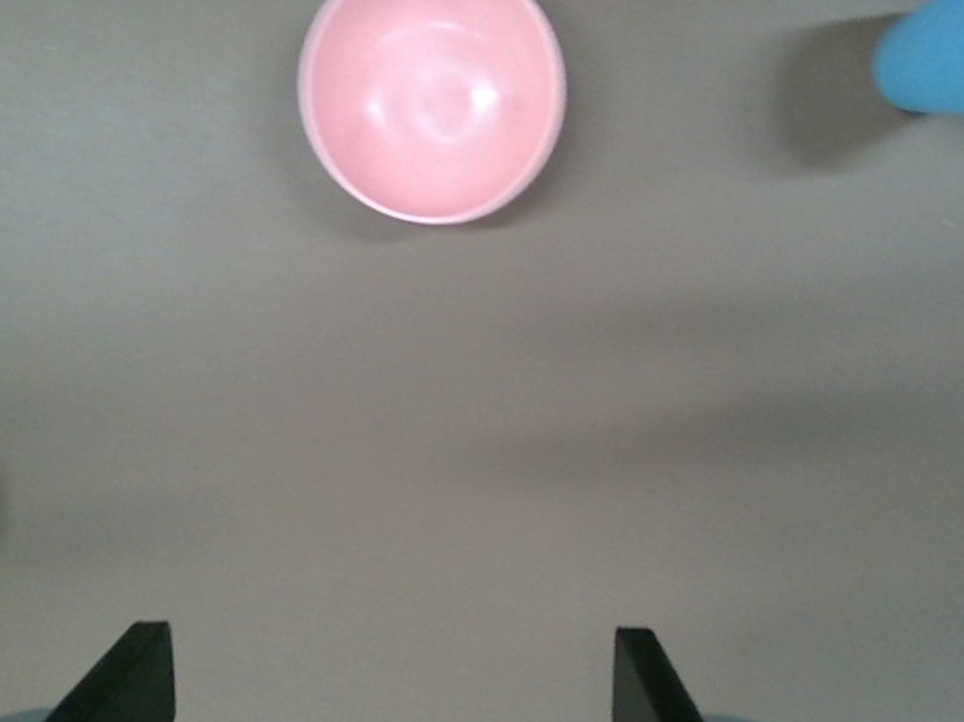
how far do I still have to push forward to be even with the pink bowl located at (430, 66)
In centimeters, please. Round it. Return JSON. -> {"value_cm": 28}
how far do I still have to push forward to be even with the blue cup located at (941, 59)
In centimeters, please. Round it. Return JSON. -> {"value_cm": 22}
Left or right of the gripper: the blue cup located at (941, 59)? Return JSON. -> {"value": "right"}
